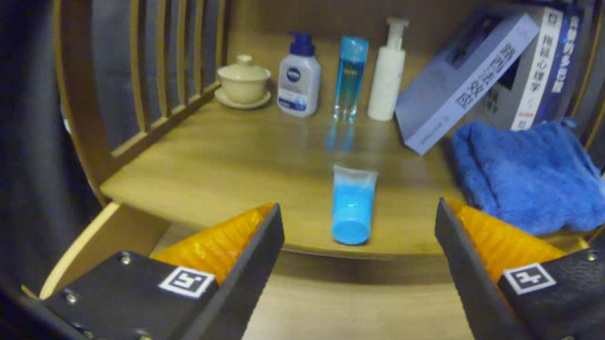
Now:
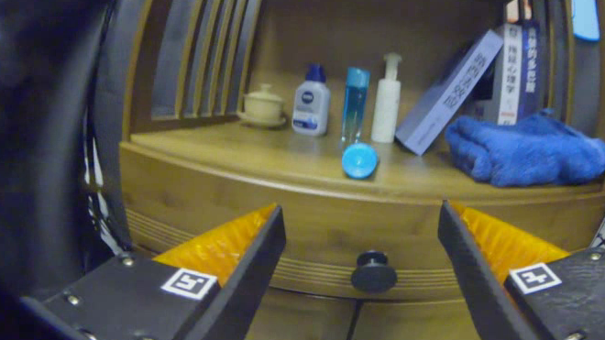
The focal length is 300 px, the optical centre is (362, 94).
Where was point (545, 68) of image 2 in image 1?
[581, 66]
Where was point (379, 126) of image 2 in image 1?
[377, 100]
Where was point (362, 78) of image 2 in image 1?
[358, 50]
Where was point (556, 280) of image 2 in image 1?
on the gripper
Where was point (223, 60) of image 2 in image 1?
[188, 39]
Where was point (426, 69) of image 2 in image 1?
[435, 30]
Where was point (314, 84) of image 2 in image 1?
[301, 60]
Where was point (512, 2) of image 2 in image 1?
out of view
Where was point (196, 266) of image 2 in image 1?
on the gripper
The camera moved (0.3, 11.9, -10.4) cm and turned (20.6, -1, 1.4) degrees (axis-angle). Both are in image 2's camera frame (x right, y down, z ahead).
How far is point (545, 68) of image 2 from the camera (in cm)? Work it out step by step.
Same point in image 1: (581, 66)
Lens distortion: too large to triangulate
Depth ≈ 42.7 cm
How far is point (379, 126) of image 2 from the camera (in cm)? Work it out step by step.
Same point in image 1: (377, 100)
Lens distortion: small
Without the rotation = (377, 100) rotated by (-20.6, 1, -1.4) degrees = (385, 213)
Disparity in y = 213 - 126 = 87 px
Pixels from centre = 213 - 94 = 119 px
Depth = (focal length × move down - pixels from centre × move ahead) / disparity = (300 × 11.9 - 119 × (-10.4)) / 87 = (3570 - (-1237.6)) / 87 = 4807.6 / 87 = 55.3 cm
